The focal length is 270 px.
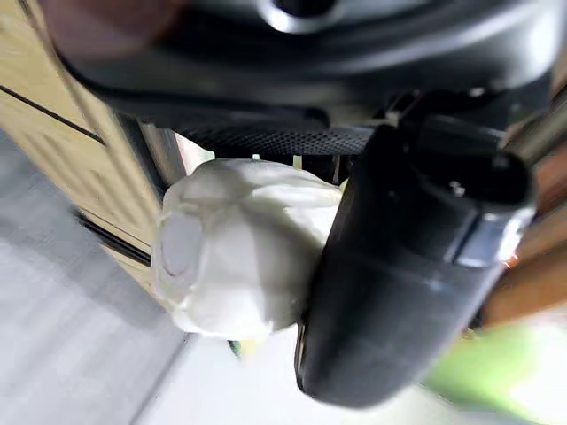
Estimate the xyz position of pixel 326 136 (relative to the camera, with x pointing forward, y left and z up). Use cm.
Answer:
(8.5, -0.9, 2.7)

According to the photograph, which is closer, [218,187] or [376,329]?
[376,329]

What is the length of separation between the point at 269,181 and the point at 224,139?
0.021m

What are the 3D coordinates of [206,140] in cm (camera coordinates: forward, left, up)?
(9.0, 3.0, 2.8)

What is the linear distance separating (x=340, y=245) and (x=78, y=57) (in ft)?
0.206

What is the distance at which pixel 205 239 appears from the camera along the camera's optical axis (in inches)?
3.02

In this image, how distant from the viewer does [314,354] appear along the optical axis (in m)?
0.078

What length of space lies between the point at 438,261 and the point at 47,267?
3.921 ft

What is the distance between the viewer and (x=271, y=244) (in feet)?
0.253

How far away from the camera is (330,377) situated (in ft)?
0.247

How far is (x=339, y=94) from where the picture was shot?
5.0 centimetres

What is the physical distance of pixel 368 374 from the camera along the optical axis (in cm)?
7.0

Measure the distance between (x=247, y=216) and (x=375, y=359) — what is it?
0.164 ft

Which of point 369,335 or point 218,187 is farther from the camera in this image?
point 218,187

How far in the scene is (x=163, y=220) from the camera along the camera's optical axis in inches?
3.59

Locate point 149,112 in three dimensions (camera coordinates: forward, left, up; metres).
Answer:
(0.059, 0.032, 0.024)

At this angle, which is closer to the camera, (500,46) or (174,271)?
(500,46)

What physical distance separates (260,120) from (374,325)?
0.053 metres

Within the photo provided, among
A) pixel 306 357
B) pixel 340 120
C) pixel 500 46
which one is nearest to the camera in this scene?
pixel 500 46

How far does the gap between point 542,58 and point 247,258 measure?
0.239ft

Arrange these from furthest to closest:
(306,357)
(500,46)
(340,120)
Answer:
1. (306,357)
2. (340,120)
3. (500,46)

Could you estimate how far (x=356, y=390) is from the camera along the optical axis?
7.5cm

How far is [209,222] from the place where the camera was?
0.254ft
